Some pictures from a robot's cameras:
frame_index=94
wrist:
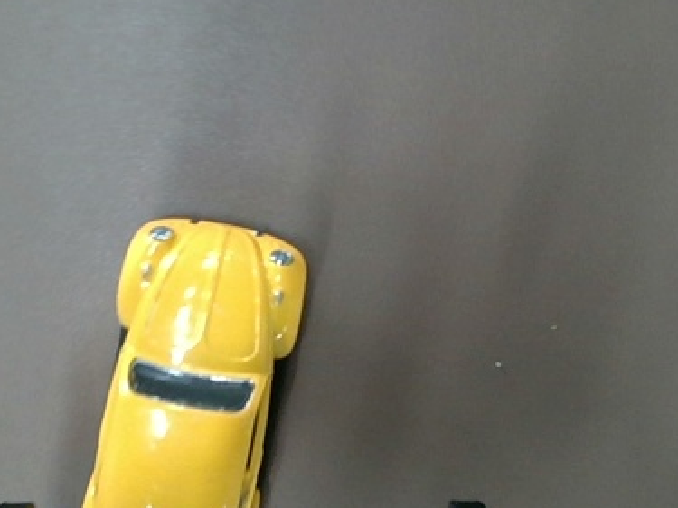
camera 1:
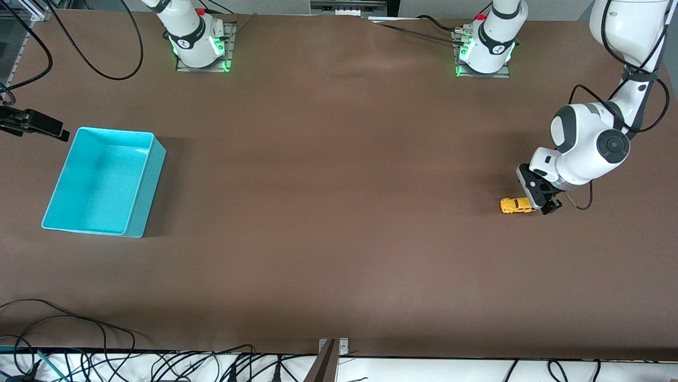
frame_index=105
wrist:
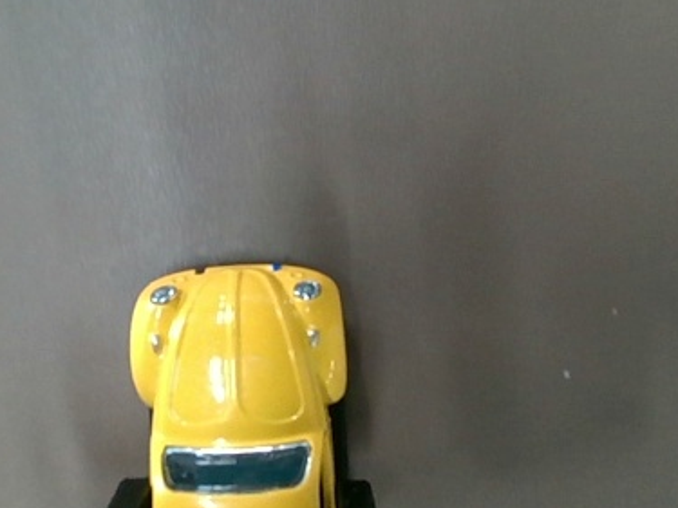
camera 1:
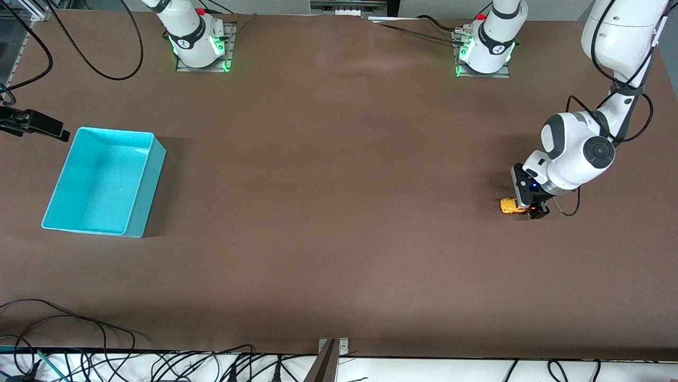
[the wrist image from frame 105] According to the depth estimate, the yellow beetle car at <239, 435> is fourteen centimetres from the camera.
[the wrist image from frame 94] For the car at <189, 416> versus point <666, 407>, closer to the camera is the car at <189, 416>.
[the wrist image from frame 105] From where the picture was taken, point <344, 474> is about seventeen centimetres away.
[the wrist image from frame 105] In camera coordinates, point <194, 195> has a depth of seventeen centimetres.
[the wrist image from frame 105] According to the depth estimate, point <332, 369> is fifteen centimetres from the camera.
